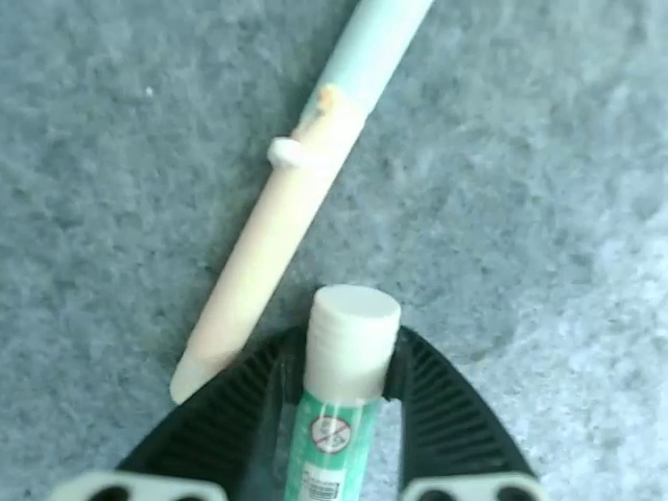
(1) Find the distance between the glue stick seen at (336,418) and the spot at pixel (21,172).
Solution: 0.086 meters
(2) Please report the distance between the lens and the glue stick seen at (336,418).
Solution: 0.106 meters
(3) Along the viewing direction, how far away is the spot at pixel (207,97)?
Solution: 0.095 meters
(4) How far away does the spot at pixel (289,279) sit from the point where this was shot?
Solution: 0.109 meters
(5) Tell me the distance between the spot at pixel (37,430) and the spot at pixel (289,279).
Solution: 0.082 meters
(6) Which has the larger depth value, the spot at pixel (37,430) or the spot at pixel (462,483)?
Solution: the spot at pixel (37,430)
